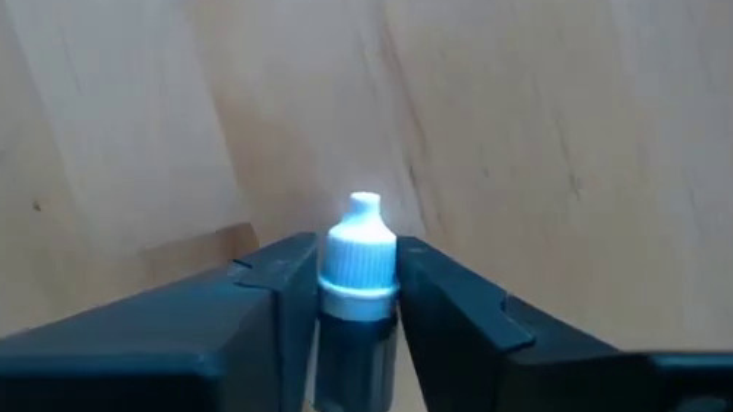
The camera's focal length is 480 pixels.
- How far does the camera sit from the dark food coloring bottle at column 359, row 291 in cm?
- About 9.1 centimetres.
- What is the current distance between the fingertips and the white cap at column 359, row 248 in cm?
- About 1.9 centimetres.
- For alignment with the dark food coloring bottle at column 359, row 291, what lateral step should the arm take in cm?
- Left 0.3 centimetres.
